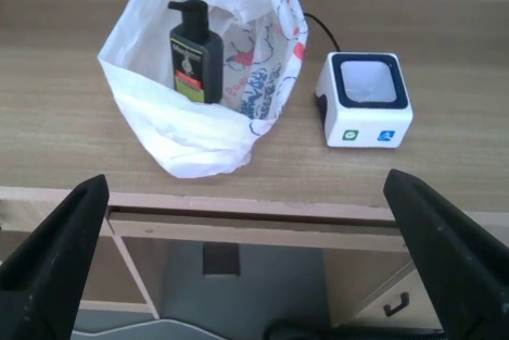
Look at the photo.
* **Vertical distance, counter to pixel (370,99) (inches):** 2
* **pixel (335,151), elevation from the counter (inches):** 0
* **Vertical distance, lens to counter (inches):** 14
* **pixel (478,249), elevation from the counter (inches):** 10
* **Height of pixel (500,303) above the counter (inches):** 11
